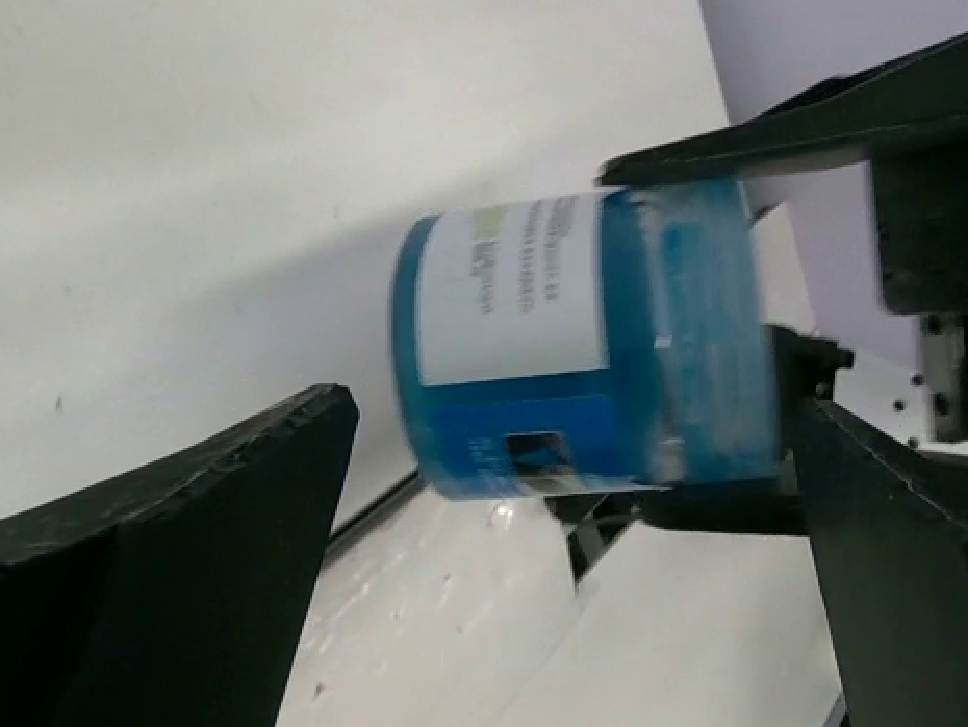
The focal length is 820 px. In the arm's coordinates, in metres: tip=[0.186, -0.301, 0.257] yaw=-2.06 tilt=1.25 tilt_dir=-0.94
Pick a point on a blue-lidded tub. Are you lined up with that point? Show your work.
Blue-lidded tub: at (581, 346)
Where the gripper would land if it went straight down: (568, 409)
Gap right in the picture ≈ -0.003 m
Gap up in the picture ≈ 0.011 m
Picture right, in the arm's axes = (cos(yaw), sin(yaw)) = (cos(-2.06), sin(-2.06)) = (-0.470, -0.883)
Picture up, in the arm's axes = (-sin(yaw), cos(yaw)) = (0.883, -0.470)
Move = gap right × picture right + gap up × picture up = -0.003 × (-0.470, -0.883) + 0.011 × (0.883, -0.470) = (0.011, -0.003) m
Goal = tip + move = (0.186, -0.301) + (0.011, -0.003) = (0.197, -0.304) m
Distance to move = √(0.011² + (-0.003)²) = 0.011 m
Lined up (within 0.02 m)? 0.011 < 0.02, so yes
